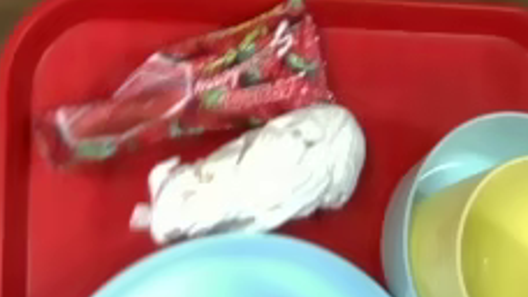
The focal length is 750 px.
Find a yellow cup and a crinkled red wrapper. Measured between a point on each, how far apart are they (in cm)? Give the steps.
Yellow cup: at (519, 235), depth ~ 28.4 cm
Crinkled red wrapper: at (237, 75), depth ~ 34.1 cm
Offset in the image plane ~ 12.4 cm
Depth offset = 34.1 - 28.4 = 5.7 cm
Straight-line distance = sqrt(offset in the image plane**2 + depth offset**2) = sqrt(12.4**2 + 5.7**2) = 13.6 cm
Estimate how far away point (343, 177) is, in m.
0.327
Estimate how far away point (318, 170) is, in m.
0.324
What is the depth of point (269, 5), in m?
0.355
